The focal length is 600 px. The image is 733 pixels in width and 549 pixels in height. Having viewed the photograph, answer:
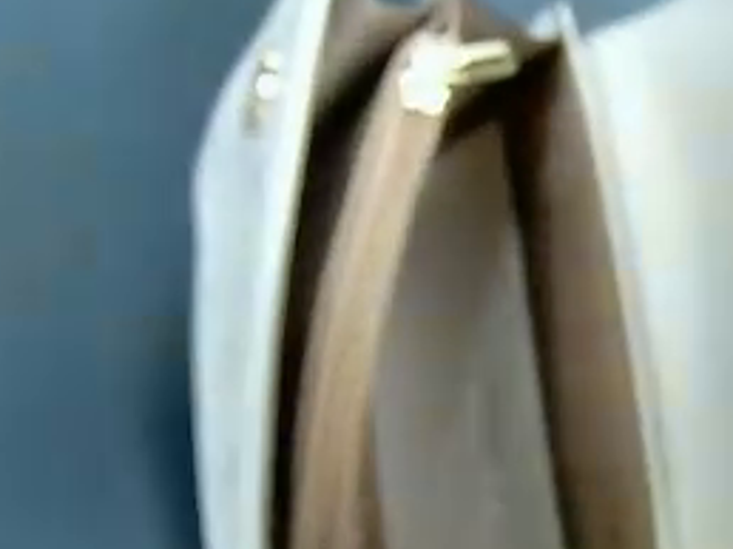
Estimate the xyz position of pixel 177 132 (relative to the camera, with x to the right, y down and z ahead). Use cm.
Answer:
(-7.5, -5.5, 22.1)

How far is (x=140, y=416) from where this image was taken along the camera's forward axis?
0.196 metres

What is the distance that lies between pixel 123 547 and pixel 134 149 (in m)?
0.137

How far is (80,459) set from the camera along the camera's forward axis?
186mm

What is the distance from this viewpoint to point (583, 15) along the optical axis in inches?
11.62

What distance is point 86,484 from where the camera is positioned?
18.5 cm

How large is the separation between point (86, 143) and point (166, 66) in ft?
0.138

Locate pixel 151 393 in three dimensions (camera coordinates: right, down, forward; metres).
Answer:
(-0.076, 0.036, 0.199)

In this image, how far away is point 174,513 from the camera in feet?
0.626

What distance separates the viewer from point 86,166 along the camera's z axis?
0.685 feet

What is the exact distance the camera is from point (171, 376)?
0.202 meters

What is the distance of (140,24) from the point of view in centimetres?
22.6

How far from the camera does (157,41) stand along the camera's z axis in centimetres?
22.6

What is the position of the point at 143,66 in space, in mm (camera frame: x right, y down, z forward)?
(-94, -83, 222)
